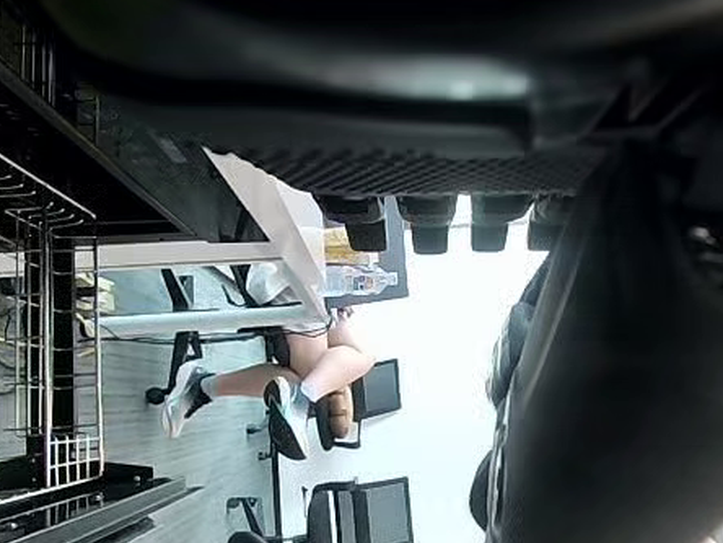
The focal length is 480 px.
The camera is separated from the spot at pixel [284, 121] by 5.9 centimetres.
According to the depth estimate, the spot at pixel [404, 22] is 4.6 centimetres from the camera.
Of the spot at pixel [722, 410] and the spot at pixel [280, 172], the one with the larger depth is the spot at pixel [280, 172].
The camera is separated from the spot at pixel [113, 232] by 75.6 centimetres.
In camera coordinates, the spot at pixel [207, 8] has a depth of 4.9 centimetres.
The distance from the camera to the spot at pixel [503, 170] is 6.5 centimetres.
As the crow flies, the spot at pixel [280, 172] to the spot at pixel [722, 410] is 7.0 centimetres.
